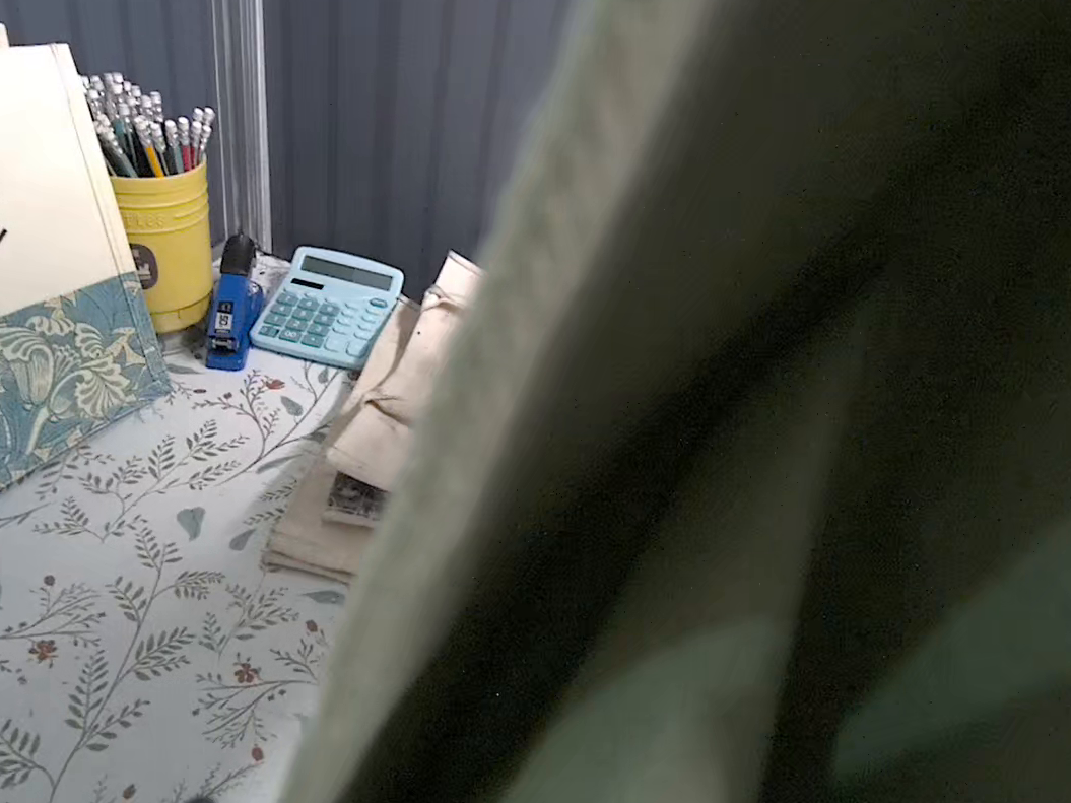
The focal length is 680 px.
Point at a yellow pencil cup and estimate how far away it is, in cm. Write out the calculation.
Location: (163, 205)
Opposite edges: (158, 178), (179, 328)
Size in pixels = sqrt((179 - 158)**2 + (328 - 178)**2) = 151 px
Actual size ~ 12.5 cm
Depth = focal length * actual size / size in pixels = 680 * 12.5 / 151 = 56.3 cm
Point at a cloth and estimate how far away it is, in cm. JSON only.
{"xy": [366, 451], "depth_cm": 49.6}
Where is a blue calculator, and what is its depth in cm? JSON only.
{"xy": [333, 303], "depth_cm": 71.2}
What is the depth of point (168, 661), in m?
0.41
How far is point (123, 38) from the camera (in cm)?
61.6
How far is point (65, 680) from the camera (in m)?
0.39
